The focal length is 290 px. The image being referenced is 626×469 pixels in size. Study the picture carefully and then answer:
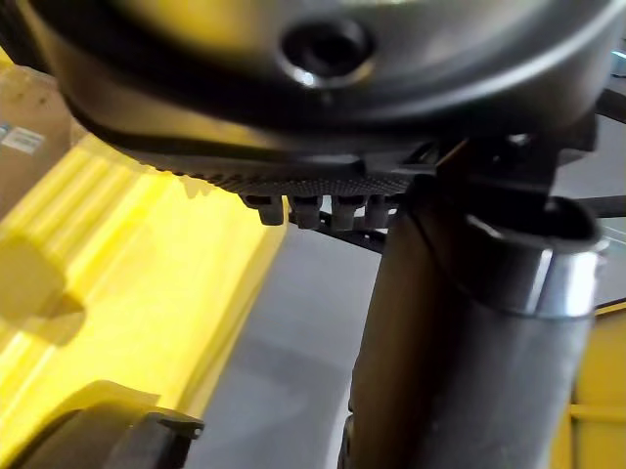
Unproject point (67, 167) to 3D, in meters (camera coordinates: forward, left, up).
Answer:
(0.147, 0.130, 0.042)

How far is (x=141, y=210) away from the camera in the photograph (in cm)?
15.6

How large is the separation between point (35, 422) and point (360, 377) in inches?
5.85

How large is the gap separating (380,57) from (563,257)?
38 mm

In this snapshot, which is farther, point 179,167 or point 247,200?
point 247,200

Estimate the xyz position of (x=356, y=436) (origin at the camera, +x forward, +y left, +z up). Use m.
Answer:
(0.072, -0.008, -0.045)

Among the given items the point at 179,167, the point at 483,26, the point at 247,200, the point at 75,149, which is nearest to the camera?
the point at 483,26

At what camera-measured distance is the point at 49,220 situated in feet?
0.447

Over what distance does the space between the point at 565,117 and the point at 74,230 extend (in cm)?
18.2

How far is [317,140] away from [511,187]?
3.5 centimetres

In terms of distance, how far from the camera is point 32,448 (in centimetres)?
12.3

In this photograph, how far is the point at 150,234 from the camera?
0.169 metres

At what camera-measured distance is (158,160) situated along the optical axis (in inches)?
2.24

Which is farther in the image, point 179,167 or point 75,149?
point 75,149

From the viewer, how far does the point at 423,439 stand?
2.04 inches

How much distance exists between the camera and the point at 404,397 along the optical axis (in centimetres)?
5.4

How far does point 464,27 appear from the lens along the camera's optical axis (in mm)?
39

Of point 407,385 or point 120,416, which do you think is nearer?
point 407,385

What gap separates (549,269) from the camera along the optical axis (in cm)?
4.0

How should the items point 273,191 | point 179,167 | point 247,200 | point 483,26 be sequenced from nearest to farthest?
1. point 483,26
2. point 179,167
3. point 273,191
4. point 247,200

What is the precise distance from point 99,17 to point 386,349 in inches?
2.81

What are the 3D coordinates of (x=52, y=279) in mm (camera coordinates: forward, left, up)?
(128, 120, -12)
